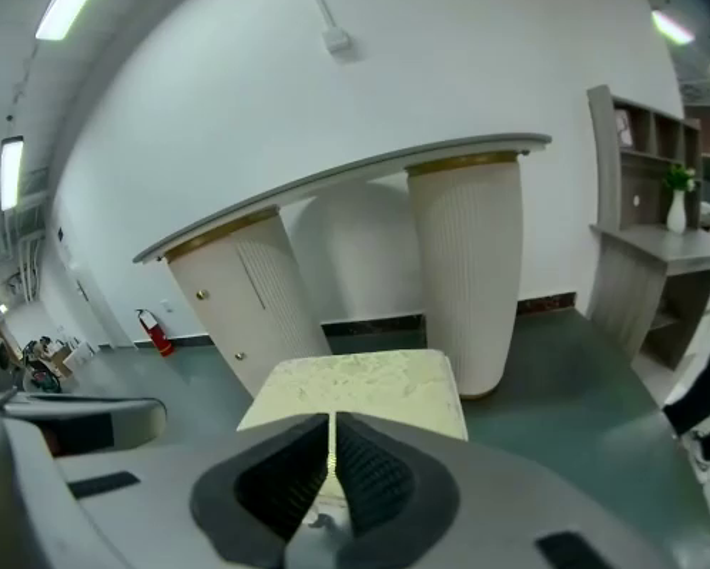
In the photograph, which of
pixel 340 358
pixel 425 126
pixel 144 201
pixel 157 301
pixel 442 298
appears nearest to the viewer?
pixel 340 358

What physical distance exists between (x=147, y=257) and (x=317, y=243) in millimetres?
636

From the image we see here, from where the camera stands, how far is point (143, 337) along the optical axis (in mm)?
1539

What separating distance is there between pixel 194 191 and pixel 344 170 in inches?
38.82

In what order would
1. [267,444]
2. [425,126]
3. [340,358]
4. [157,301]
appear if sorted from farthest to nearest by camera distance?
[157,301] > [425,126] > [340,358] > [267,444]

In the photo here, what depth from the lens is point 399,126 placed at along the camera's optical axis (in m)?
0.707

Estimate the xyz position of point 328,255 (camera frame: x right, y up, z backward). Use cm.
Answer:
(-11.4, 12.6, -93.6)

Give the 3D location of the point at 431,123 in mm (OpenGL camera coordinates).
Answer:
(289, 592, -688)

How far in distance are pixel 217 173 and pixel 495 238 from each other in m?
1.109

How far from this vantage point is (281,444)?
0.064m

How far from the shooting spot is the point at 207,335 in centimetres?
133.4

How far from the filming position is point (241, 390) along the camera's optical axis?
0.974 m

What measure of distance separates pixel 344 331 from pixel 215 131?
3.825 ft

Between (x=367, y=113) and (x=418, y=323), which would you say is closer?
(x=367, y=113)

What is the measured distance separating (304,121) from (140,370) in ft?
7.663

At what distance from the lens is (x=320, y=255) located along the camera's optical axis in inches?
37.00

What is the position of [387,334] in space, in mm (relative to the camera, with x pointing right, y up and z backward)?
(165, -251, -1072)

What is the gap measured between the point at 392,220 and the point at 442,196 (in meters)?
0.417

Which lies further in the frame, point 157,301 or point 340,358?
point 157,301

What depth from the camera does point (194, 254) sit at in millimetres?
439

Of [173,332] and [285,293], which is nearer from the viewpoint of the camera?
[285,293]

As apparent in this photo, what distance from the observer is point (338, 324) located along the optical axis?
110.3cm

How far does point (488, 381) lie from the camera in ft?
1.938
